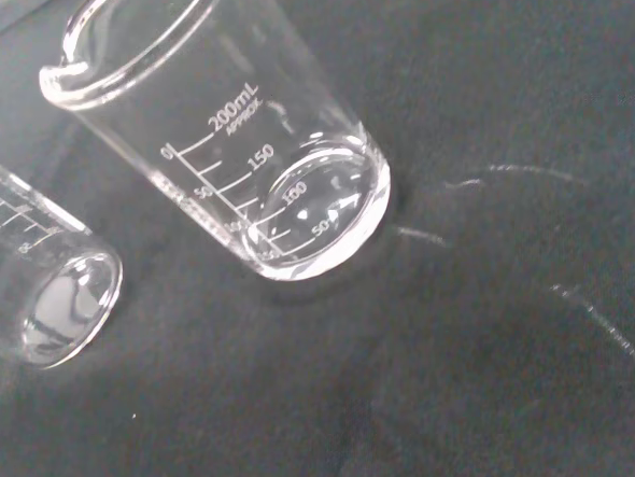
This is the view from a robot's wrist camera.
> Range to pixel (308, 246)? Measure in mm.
about 208 mm
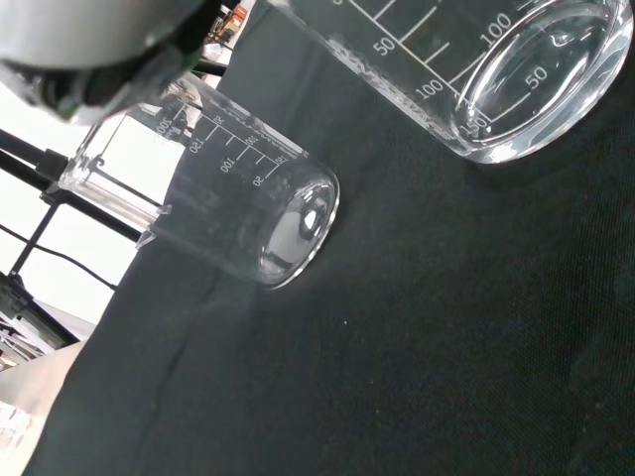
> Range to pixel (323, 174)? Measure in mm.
about 263 mm
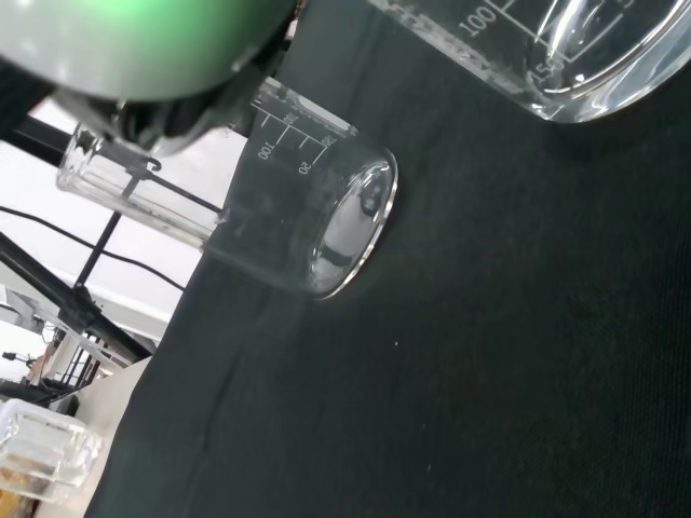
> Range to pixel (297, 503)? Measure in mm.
about 183 mm
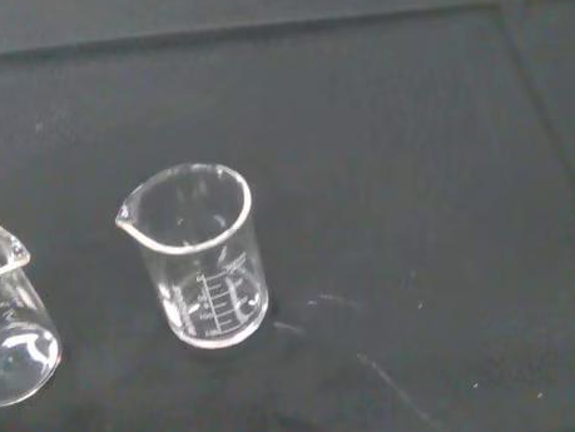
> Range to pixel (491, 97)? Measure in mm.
about 591 mm
